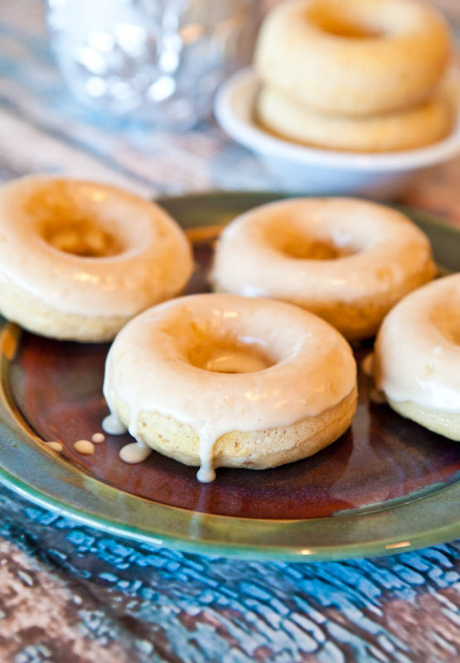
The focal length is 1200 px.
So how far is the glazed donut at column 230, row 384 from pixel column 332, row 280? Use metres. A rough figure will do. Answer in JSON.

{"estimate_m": 0.08}

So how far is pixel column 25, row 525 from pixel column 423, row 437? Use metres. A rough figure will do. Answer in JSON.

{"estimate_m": 0.13}

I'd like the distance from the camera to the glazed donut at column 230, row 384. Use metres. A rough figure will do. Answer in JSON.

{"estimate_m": 0.37}

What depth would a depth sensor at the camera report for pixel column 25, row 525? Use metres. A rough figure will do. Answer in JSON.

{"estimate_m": 0.36}

